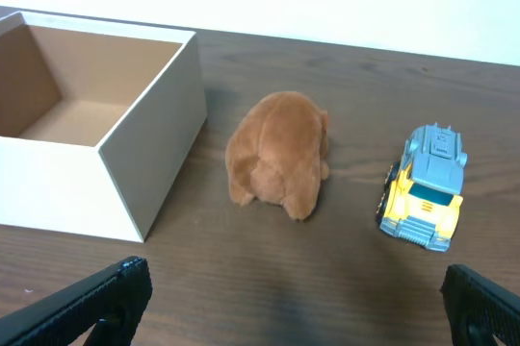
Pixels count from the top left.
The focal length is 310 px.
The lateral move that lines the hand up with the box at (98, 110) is 9 in to the left.
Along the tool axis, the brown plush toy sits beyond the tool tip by 6 in.
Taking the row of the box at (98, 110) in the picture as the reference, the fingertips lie below it.
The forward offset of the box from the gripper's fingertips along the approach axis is 12 in.
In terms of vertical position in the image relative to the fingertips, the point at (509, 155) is further up.
